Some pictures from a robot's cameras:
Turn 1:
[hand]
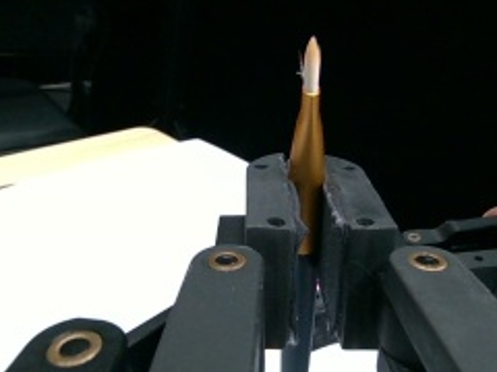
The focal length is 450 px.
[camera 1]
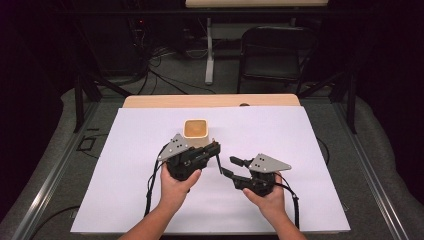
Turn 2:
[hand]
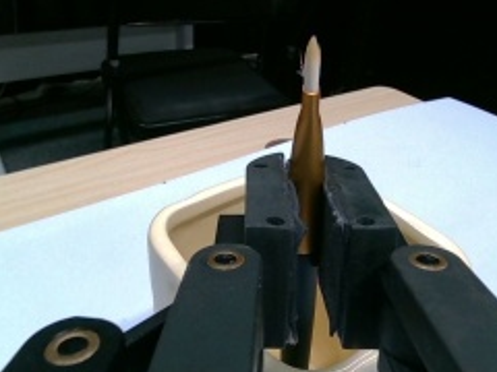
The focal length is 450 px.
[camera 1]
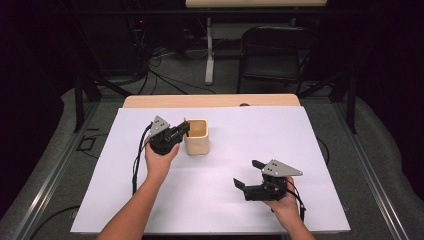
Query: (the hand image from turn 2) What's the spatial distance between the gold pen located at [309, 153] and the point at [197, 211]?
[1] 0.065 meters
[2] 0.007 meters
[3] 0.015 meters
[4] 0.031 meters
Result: 1
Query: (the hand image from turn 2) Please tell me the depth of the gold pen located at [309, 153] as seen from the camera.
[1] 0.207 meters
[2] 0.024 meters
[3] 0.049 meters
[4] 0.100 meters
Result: 4
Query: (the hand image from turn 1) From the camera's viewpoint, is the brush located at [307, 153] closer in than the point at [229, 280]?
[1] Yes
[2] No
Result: 2
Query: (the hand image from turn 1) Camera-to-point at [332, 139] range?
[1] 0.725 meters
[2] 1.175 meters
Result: 2
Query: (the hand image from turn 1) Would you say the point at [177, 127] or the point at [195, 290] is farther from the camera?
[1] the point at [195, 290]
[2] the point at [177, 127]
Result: 2
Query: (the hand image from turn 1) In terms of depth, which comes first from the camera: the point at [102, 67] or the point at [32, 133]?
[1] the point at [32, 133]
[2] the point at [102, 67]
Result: 1
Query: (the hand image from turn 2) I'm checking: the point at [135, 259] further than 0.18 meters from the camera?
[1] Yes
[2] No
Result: 1
